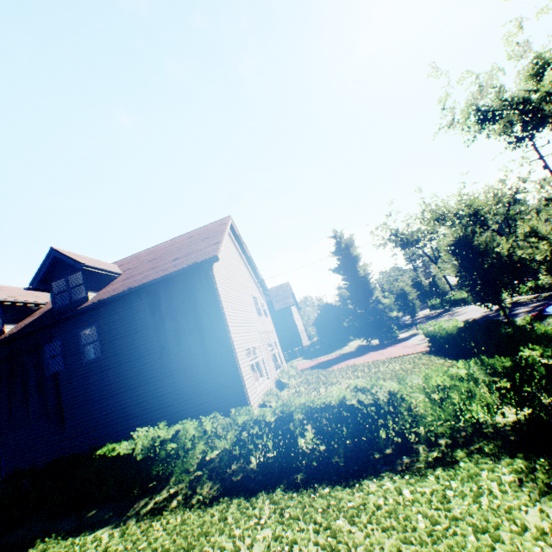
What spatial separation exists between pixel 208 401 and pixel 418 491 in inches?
339

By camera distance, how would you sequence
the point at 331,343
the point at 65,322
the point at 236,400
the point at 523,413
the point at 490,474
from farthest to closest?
the point at 331,343 > the point at 65,322 > the point at 236,400 > the point at 523,413 > the point at 490,474

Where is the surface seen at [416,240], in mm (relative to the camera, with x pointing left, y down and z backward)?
(-27358, -6987, -53875)

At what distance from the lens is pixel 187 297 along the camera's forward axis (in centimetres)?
1241

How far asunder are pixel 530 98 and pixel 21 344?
132 feet

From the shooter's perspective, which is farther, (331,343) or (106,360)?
(331,343)

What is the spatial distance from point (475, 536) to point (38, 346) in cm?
1717

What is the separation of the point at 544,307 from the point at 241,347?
48.9 ft

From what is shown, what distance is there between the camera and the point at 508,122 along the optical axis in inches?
1006

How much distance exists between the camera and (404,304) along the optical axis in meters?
33.9

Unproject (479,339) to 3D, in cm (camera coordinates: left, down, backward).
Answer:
(-933, 291, -1267)

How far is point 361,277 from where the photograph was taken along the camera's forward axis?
3142cm

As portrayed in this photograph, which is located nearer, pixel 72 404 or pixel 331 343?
pixel 72 404

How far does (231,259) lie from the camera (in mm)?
16438

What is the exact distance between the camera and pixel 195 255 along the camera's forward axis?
528 inches

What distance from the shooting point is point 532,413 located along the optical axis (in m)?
6.28

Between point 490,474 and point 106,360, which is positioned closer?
point 490,474

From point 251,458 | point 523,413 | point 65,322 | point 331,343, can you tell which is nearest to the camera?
point 523,413

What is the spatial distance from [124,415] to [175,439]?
207 inches

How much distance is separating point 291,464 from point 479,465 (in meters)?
3.98

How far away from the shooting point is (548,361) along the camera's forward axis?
20.8 feet

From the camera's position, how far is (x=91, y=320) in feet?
43.0

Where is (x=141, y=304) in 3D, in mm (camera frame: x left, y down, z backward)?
(6207, 1297, -12773)
